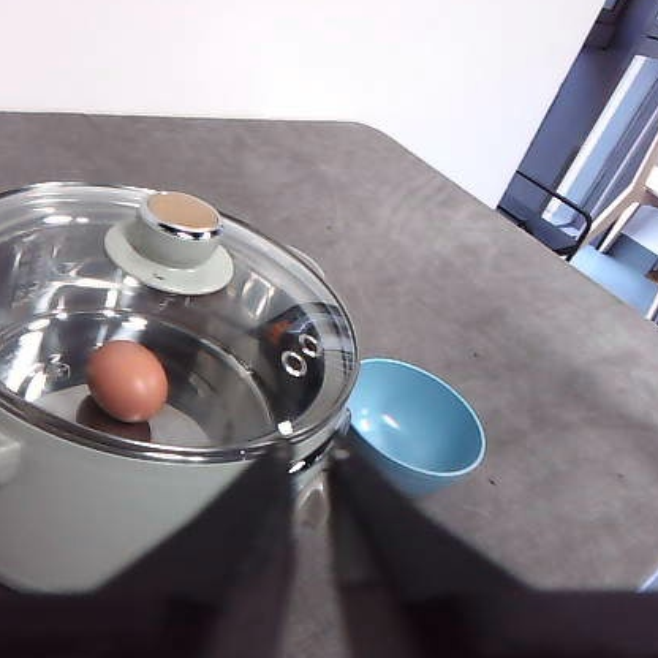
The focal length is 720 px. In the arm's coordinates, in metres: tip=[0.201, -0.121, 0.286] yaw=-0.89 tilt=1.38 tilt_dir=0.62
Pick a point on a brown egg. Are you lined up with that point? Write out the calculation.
Brown egg: pixel (127, 380)
Where the gripper would land, going straight down: below the picture
Error right in the picture ≈ -0.052 m
Error up in the picture ≈ 0.241 m
Picture right, in the arm's axes = (cos(yaw), sin(yaw)) = (cos(-0.89), sin(-0.89)) = (0.629, -0.777)
Picture up, in the arm's axes = (-sin(yaw), cos(yaw)) = (0.777, 0.629)
Move = error right × picture right + error up × picture up = -0.052 × (0.629, -0.777) + 0.241 × (0.777, 0.629) = (0.155, 0.192) m
New position = tip + move = (0.201, -0.121) + (0.155, 0.192) = (0.356, 0.071) m
Length of the move = √(0.155² + 0.192²) = 0.247 m
Lined up (within 0.02 m)? 0.247 ≥ 0.02, so no
